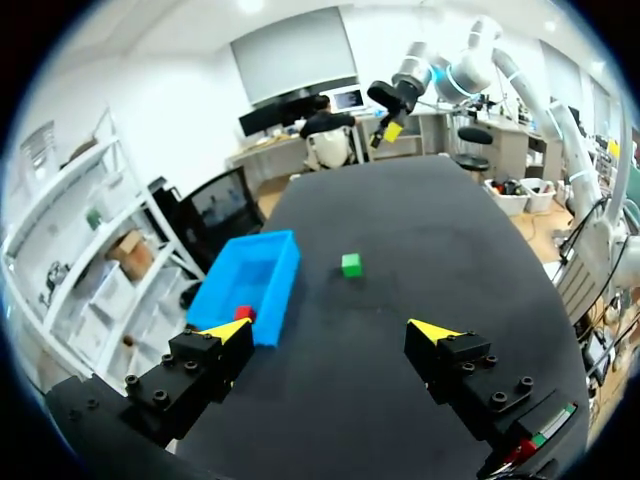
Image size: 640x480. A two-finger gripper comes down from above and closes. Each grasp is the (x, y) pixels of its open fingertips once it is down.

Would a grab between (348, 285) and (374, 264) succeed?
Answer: No

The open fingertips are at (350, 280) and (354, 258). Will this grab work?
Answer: Yes

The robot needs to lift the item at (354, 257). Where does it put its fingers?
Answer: [[339, 270], [366, 267]]

